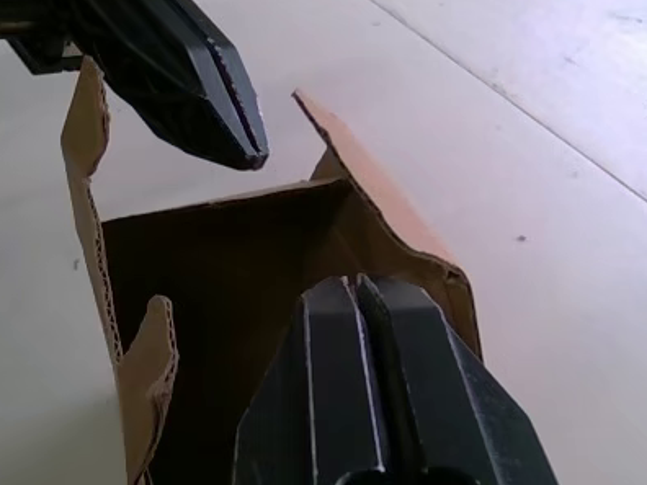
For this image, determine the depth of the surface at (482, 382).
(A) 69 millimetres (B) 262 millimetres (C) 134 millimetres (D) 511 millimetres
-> A
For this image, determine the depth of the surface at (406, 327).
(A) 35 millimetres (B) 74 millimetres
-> B
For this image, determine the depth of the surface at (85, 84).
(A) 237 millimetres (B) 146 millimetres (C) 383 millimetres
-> B
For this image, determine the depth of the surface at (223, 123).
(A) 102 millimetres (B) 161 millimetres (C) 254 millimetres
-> B
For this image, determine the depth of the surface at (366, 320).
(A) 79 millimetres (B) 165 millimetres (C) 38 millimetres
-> A
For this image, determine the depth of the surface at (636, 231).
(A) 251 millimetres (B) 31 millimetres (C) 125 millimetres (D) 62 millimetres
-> A
